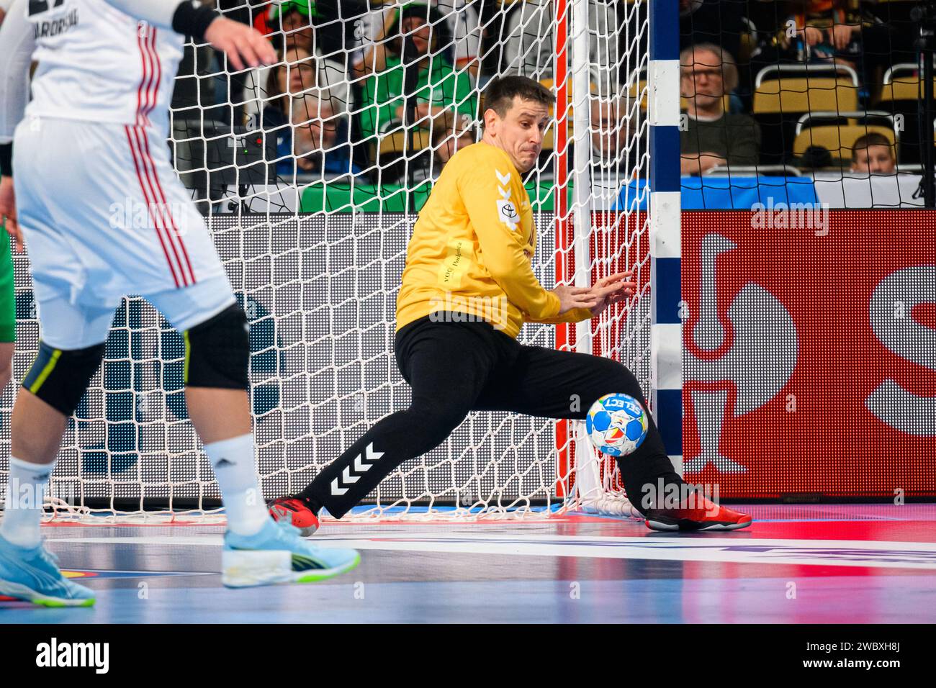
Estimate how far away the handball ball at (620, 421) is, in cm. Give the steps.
Edge pixels: (617, 393), (617, 457)
Physical span ≈ 21.6 cm
Span in pixels = 457 - 393 = 64 px
Focal length ≈ 2500 px
Depth = focal length * physical span / span in pixels = 2500 * 21.6 / 64 = 843.8 cm
